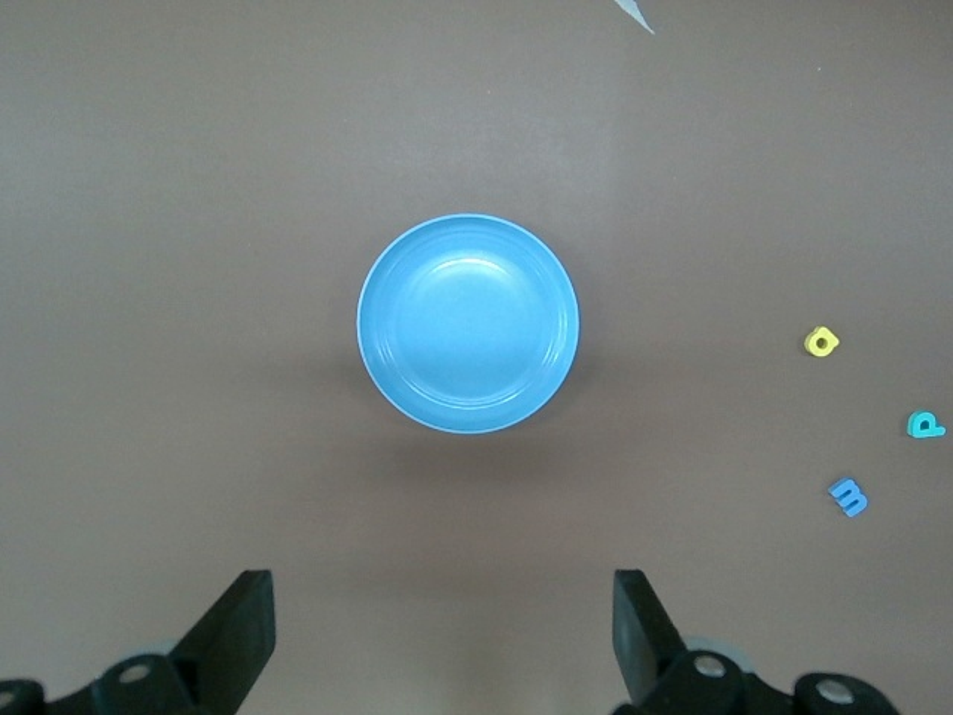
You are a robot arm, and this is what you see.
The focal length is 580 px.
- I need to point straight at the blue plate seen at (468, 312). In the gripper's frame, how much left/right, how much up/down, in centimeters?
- It's 0.2 cm left and 7.7 cm up in the gripper's frame.
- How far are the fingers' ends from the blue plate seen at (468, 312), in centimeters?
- It measures 38.2 cm.
